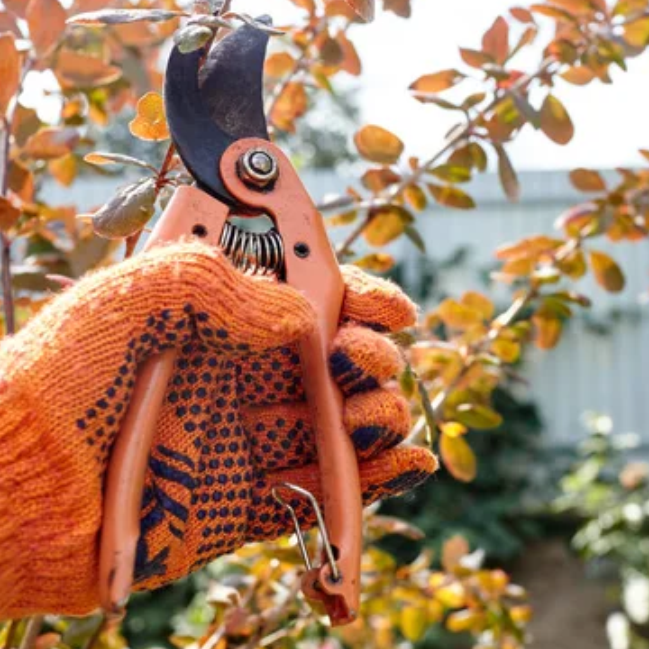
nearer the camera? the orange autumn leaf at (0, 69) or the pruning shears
pruning shears
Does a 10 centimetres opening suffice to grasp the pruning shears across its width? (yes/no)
Yes.
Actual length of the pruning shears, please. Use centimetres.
19.6
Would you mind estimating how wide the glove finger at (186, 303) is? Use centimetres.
3.1
